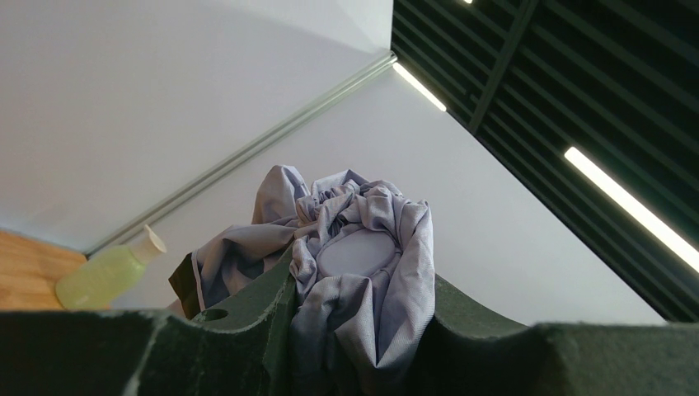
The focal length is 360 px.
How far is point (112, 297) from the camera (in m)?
0.666
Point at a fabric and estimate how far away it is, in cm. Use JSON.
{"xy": [360, 321], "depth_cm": 8.3}
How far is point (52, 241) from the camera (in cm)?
72.5
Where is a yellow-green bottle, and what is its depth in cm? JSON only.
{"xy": [108, 275], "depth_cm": 64.4}
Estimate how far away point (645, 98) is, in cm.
159.1
